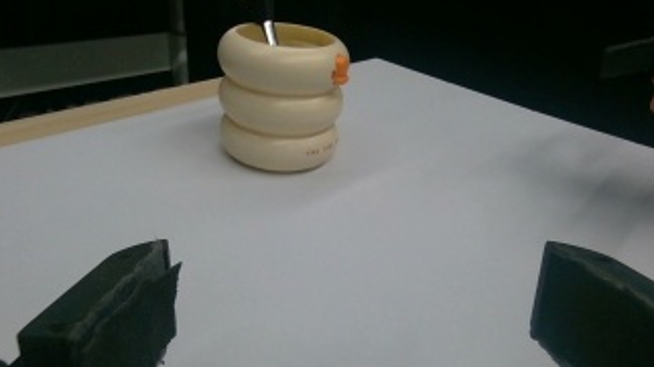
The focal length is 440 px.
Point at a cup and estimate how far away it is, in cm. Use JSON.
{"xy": [283, 80], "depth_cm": 31.6}
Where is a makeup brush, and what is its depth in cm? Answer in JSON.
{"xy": [256, 13], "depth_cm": 36.6}
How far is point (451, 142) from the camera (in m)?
0.463
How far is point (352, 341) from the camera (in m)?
0.238
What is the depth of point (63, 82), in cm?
159.0
